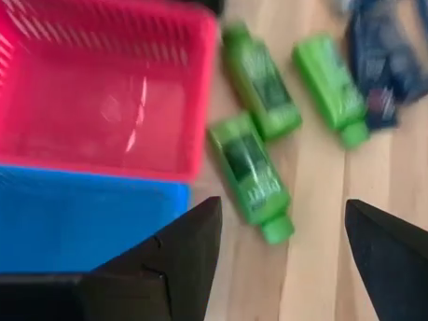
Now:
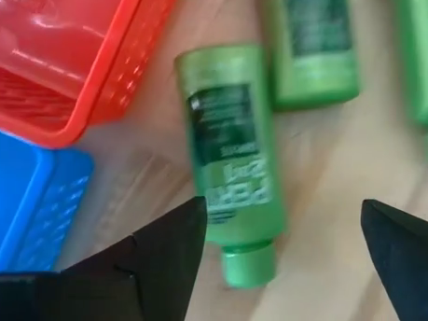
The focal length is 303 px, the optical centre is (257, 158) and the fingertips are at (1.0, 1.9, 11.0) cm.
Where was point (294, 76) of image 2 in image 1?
[269, 121]
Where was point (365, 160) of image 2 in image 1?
[315, 155]
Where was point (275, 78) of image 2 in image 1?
[260, 126]
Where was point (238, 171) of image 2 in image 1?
[259, 177]
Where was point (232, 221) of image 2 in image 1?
[264, 205]
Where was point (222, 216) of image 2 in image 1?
[259, 203]
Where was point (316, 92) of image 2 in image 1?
[282, 126]
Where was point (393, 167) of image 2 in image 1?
[330, 156]
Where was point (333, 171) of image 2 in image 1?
[302, 165]
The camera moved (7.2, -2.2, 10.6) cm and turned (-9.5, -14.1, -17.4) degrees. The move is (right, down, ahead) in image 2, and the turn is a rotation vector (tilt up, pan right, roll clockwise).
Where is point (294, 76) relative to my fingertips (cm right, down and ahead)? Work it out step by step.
In image 1: (269, 121)
Lens distortion: small
Without the rotation = (269, 121) rotated by (9.5, 14.1, 17.4) degrees = (366, 84)
Parallax in x = 366 - 294 = 72 px
Pixels from centre = 366 - 257 = 109 px
Depth = (focal length · move right - pixels from centre · move ahead) / parallax = (303 · 7.2 - 109 · 10.6) / 72 = (2181.6 - 1155.4) / 72 = 1026.2 / 72 = 14.3 cm
Right of the camera = (x - centre x) · depth / focal length = (294 - 257) · 14.3 / 303 = 1.7 cm
Down from the camera = (y - centre y) · depth / focal length = (76 - 158) · 14.3 / 303 = -3.9 cm
Offset = (right, down, depth) - fingertips = (1.7, -3.9, 14.3) - (1.0, 1.9, 11.0) = (0.7, -5.8, 3.3) cm
If I closed now, would that point be between the fingertips? no
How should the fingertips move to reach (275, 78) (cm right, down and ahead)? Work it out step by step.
In image 1: (260, 126)
Lens distortion: small
Without the rotation = (260, 126) rotated by (9.5, 14.1, 17.4) degrees = (355, 86)
Parallax in x = 355 - 275 = 80 px
Pixels from centre = 355 - 257 = 98 px
Depth = (focal length · move right - pixels from centre · move ahead) / parallax = (303 · 7.2 - 98 · 10.6) / 80 = (2181.6 - 1038.8) / 80 = 1142.8 / 80 = 14.3 cm
Right of the camera = (x - centre x) · depth / focal length = (275 - 257) · 14.3 / 303 = 0.8 cm
Down from the camera = (y - centre y) · depth / focal length = (78 - 158) · 14.3 / 303 = -3.8 cm
Offset = (right, down, depth) - fingertips = (0.8, -3.8, 14.3) - (1.0, 1.9, 11.0) = (-0.2, -5.7, 3.3) cm
If I closed now, would that point be between the fingertips? no
